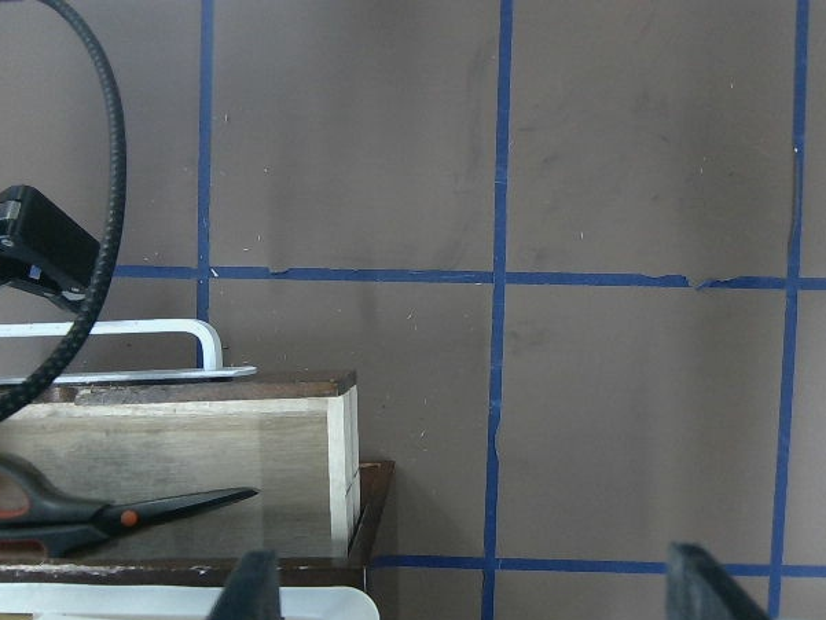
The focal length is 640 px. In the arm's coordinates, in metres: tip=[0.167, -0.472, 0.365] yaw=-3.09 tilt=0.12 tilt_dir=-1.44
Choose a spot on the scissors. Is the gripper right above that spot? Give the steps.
Scissors: pixel (22, 509)
Where the gripper would land: (444, 408)
Error right in the image ~ -0.271 m
Error up in the image ~ -0.043 m
Image right, in the arm's axes = (cos(yaw), sin(yaw)) = (cos(-3.09), sin(-3.09)) = (-0.999, -0.052)
Image up, in the arm's axes = (-sin(yaw), cos(yaw)) = (0.052, -0.999)
Move = error right * image right + error up * image up = -0.271 * (-0.999, -0.052) + (-0.043) * (0.052, -0.999) = (0.268, 0.057) m
Goal = tip + move = (0.167, -0.472) + (0.268, 0.057) = (0.435, -0.415) m
Distance to move = sqrt(0.268**2 + 0.057**2) = 0.274 m
Lined up (within 0.02 m)? 0.274 >= 0.02, so no
